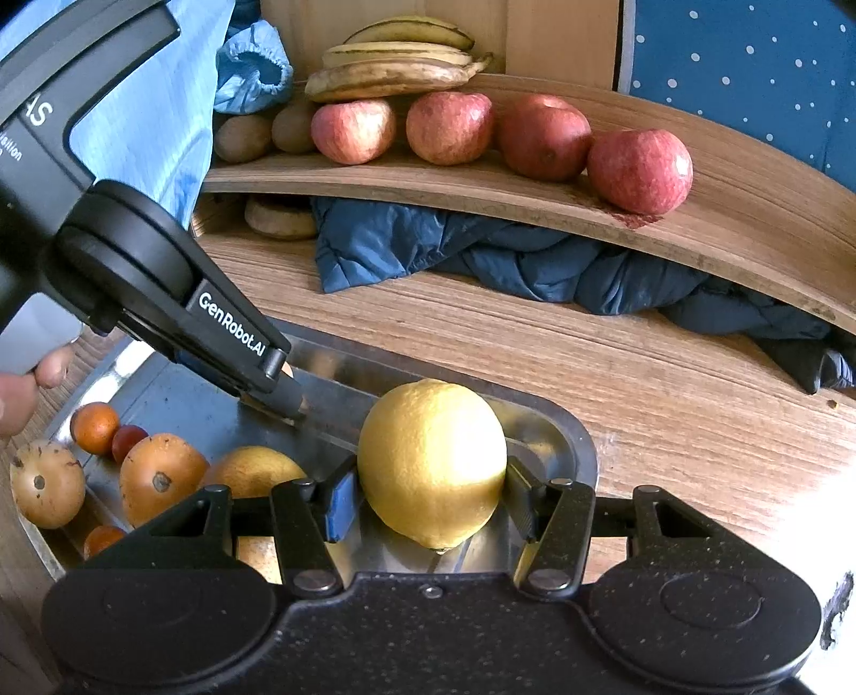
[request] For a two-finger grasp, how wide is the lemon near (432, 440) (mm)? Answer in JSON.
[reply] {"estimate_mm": 48}
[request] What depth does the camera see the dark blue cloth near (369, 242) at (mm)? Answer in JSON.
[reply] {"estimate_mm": 266}
